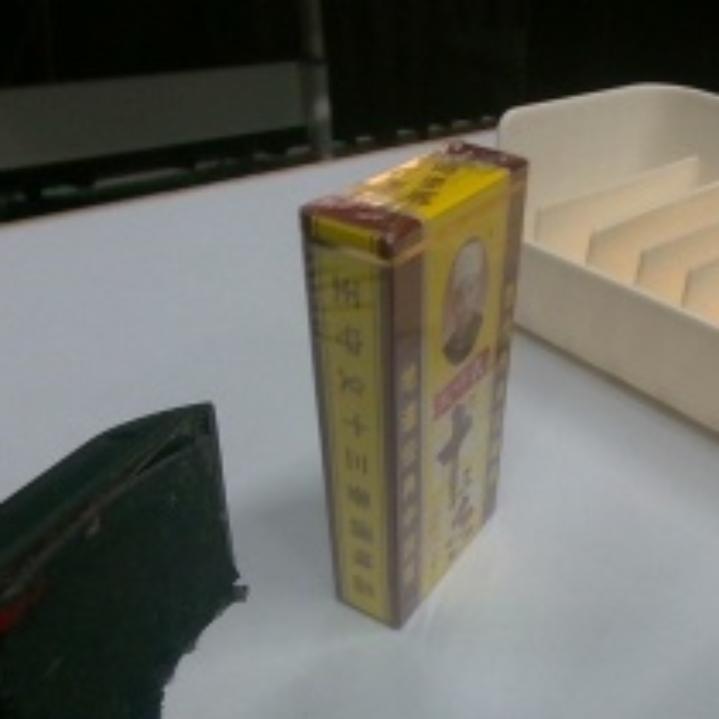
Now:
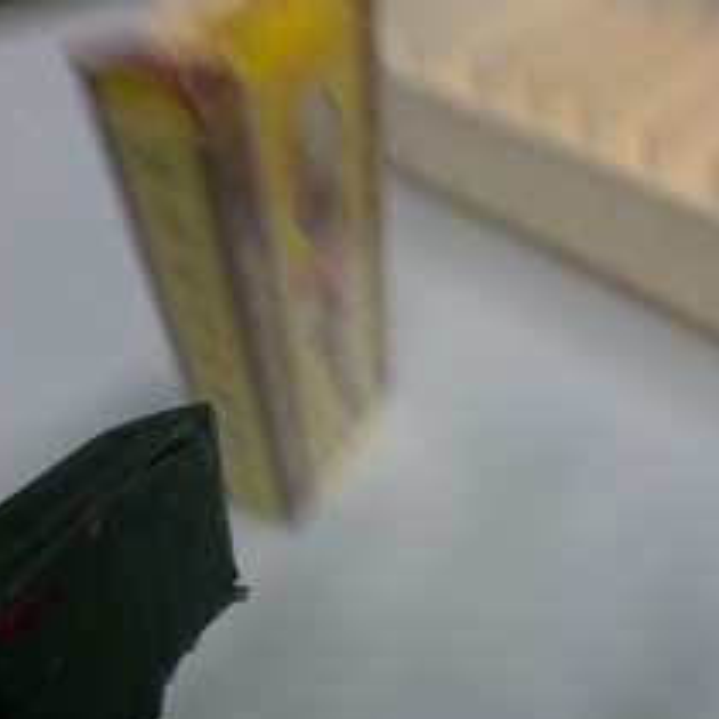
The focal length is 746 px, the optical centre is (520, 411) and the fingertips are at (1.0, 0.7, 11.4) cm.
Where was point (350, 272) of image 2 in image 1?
[479, 399]
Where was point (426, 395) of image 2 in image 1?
[528, 524]
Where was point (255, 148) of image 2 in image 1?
[422, 282]
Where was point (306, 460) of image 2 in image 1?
[421, 571]
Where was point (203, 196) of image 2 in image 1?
[378, 315]
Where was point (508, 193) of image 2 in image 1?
[616, 349]
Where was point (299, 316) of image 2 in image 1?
[434, 430]
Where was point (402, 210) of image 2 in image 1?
[518, 359]
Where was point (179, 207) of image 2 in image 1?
[356, 322]
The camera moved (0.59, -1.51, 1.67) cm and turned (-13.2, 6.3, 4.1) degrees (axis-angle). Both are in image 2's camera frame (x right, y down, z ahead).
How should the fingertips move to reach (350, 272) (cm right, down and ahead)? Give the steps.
In image 1: (479, 399)
Lens distortion: small
With the camera's turn undone = (479, 399) rotated by (13.2, -6.3, -4.1) degrees = (386, 228)
Parallax in y = 228 − 272 = -44 px
Pixels from centre = 228 − 411 = -183 px
Depth = (focal length × move down − pixels from centre × move ahead) ÷ parallax = (746 × (-1.51) − (-183) × 1.67) ÷ (-44) = (-1126.46 − (-305.61)) ÷ (-44) = -820.85 ÷ (-44) = 18.7 cm
Right of the camera = (x − centre x) × depth ÷ focal length = (350 − 520) × 18.7 ÷ 746 = -4.3 cm
Down from the camera = (y − centre y) × depth ÷ focal length = (272 − 411) × 18.7 ÷ 746 = -3.5 cm
From the fingertips = (right, down, depth) − fingertips = (-4.3, -3.5, 18.7) − (1.0, 0.7, 11.4) = (-5.3, -4.2, 7.3) cm
If I closed now, would that point be between the fingertips? no
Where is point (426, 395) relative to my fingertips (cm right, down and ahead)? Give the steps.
In image 1: (528, 524)
Lens distortion: small
With the camera's turn undone = (528, 524) rotated by (13.2, -6.3, -4.1) degrees = (448, 353)
Parallax in y = 353 − 395 = -42 px
Pixels from centre = 353 − 411 = -58 px
Depth = (focal length × move down − pixels from centre × move ahead) ÷ parallax = (746 × (-1.51) − (-58) × 1.67) ÷ (-42) = (-1126.46 − (-96.86)) ÷ (-42) = -1029.6 ÷ (-42) = 24.5 cm
Right of the camera = (x − centre x) × depth ÷ focal length = (426 − 520) × 24.5 ÷ 746 = -3.1 cm
Down from the camera = (y − centre y) × depth ÷ focal length = (395 − 411) × 24.5 ÷ 746 = -0.5 cm
From the fingertips = (right, down, depth) − fingertips = (-3.1, -0.5, 24.5) − (1.0, 0.7, 11.4) = (-4.1, -1.2, 13.1) cm
If I closed now, would that point be between the fingertips? no
